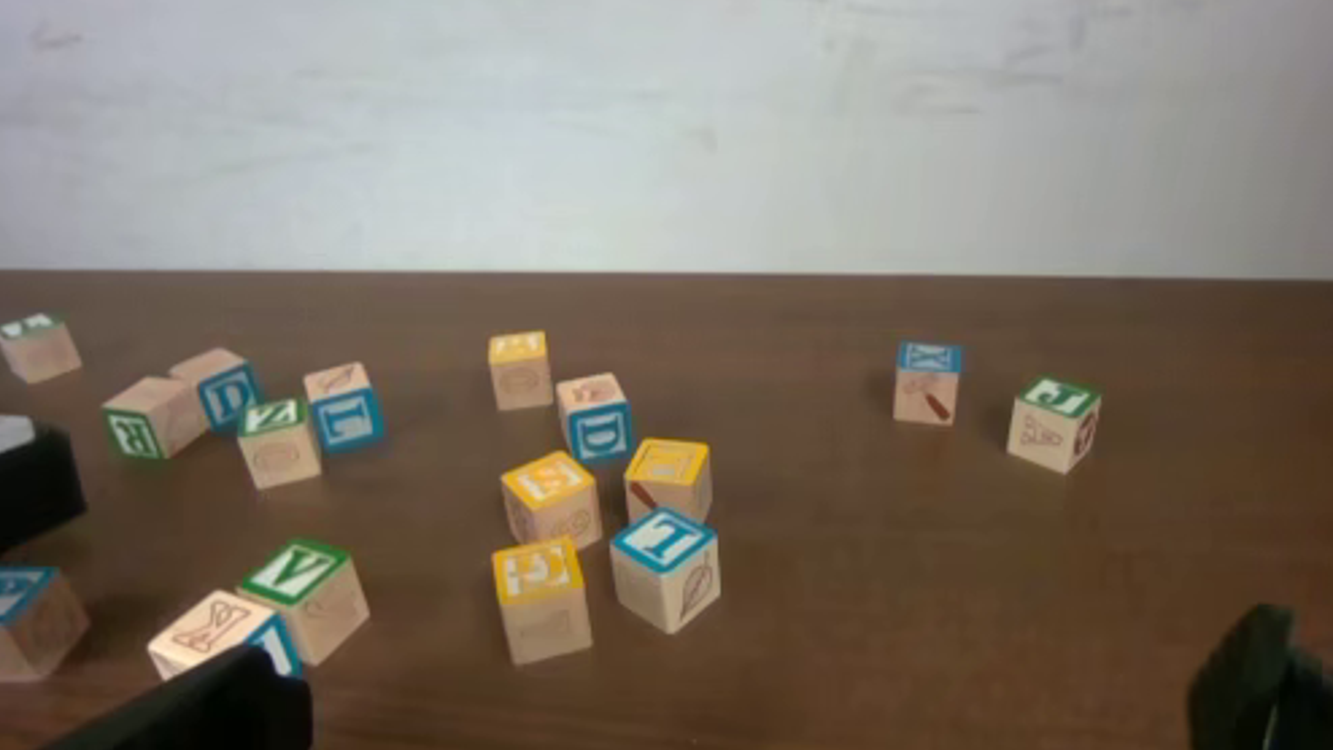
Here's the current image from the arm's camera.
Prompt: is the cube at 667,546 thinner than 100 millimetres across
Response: Yes.

